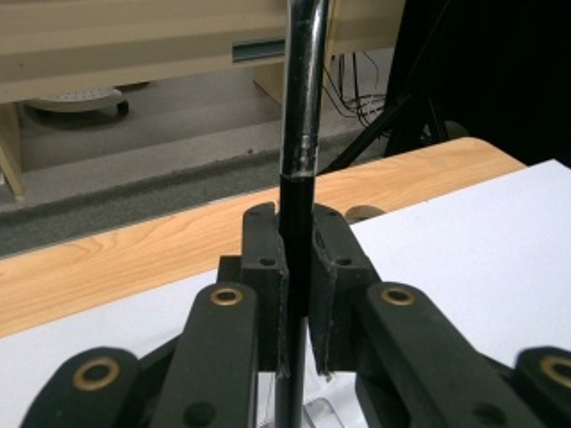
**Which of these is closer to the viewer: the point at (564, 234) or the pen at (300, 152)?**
pen at (300, 152)

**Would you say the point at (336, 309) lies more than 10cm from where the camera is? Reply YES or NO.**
NO

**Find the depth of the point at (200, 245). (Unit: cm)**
35.0

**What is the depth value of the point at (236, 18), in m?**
1.258

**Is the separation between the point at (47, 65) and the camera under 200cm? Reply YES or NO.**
YES

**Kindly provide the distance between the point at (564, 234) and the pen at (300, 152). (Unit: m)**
0.394

